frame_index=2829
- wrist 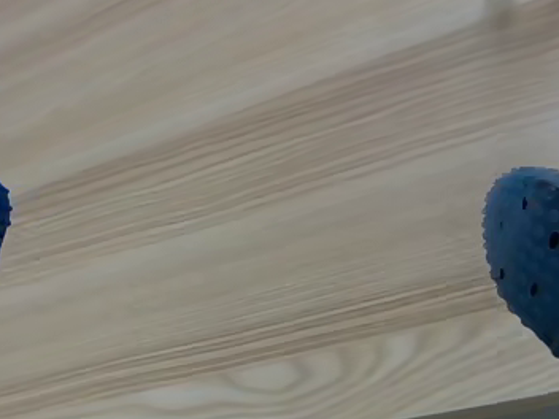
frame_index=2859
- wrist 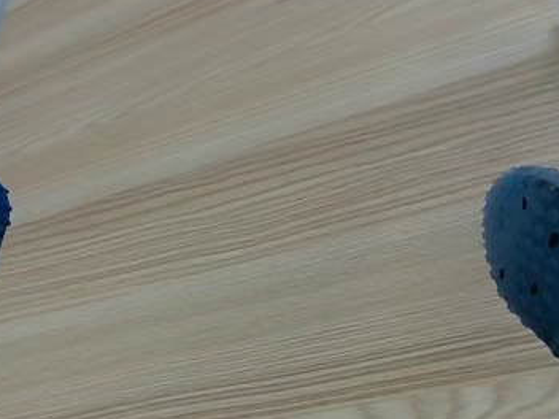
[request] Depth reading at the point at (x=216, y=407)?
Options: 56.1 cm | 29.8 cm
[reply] 29.8 cm
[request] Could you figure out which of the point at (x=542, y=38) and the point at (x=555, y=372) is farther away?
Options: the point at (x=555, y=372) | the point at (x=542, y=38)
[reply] the point at (x=542, y=38)
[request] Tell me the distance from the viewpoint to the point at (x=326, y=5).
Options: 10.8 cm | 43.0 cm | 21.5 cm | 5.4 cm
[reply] 43.0 cm
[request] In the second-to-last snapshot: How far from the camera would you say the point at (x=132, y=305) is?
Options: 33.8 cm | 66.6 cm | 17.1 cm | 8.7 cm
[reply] 33.8 cm
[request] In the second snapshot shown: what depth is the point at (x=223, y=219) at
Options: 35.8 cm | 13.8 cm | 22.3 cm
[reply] 35.8 cm
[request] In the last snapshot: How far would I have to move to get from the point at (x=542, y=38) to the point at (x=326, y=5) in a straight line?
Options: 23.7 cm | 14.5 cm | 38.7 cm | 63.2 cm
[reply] 14.5 cm
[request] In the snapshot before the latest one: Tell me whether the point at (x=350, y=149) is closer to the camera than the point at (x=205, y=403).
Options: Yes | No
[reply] No
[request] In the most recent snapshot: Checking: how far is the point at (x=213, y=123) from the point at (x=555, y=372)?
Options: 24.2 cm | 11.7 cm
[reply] 24.2 cm
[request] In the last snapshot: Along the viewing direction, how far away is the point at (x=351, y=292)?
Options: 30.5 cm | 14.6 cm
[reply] 30.5 cm
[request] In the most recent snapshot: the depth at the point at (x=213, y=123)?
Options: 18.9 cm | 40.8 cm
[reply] 40.8 cm
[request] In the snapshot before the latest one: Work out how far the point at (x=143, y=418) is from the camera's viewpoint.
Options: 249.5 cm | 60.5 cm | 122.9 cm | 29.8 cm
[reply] 29.8 cm
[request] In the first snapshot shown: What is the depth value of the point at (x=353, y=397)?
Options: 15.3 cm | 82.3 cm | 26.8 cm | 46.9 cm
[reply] 26.8 cm
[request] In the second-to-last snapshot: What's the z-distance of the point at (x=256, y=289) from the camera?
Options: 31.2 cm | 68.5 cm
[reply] 31.2 cm
